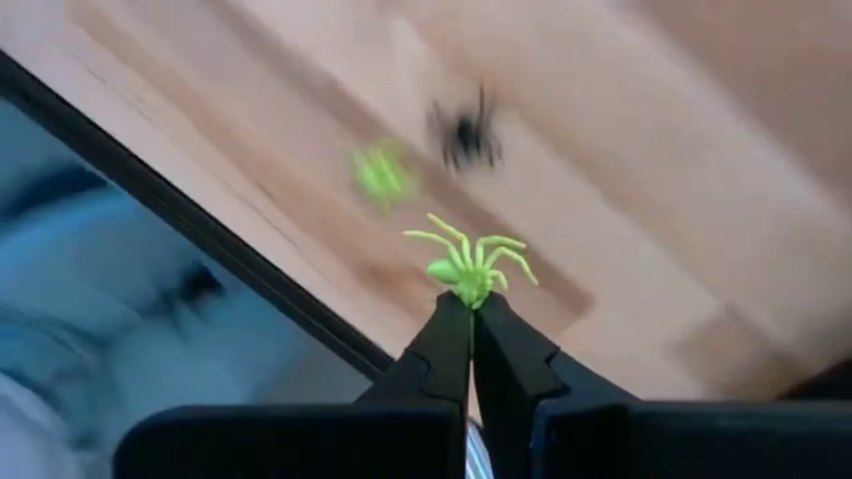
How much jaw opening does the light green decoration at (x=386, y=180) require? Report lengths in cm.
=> Best guess: 2.1 cm.
